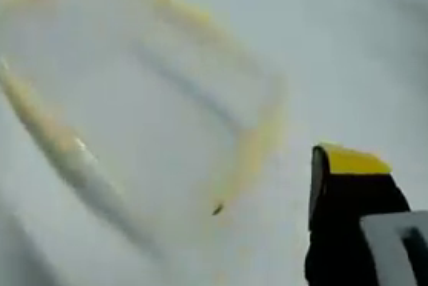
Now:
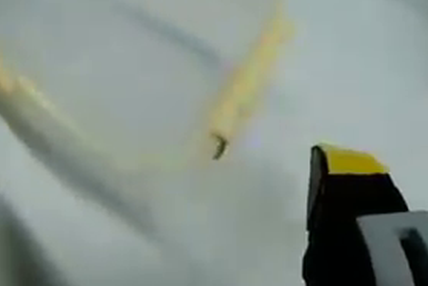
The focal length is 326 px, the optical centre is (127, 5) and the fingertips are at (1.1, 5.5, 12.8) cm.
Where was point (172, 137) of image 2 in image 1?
[185, 189]
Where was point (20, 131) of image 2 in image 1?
[56, 162]
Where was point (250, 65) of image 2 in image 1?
[254, 142]
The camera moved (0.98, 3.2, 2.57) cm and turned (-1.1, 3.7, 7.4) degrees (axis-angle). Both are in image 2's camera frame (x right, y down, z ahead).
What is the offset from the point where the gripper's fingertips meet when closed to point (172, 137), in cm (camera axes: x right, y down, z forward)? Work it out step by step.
Match in image 1: (185, 189)
Lens distortion: too large to triangulate
Depth by eye ≈ 15.4 cm
Right of the camera ≈ 2.3 cm
Down from the camera ≈ 6.7 cm
From the fingertips = (right, down, depth) - fingertips = (2.3, 6.7, 15.4) - (1.1, 5.5, 12.8) = (1.2, 1.2, 2.6) cm
Between the fingers? no
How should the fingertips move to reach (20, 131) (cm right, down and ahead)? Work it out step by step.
Match in image 1: (56, 162)
Lens distortion: too large to triangulate
Depth by eye ≈ 15.9 cm
Right of the camera ≈ -5.7 cm
Down from the camera ≈ 6.8 cm
From the fingertips = (right, down, depth) - fingertips = (-5.7, 6.8, 15.9) - (1.1, 5.5, 12.8) = (-6.8, 1.3, 3.1) cm
Between the fingers? no
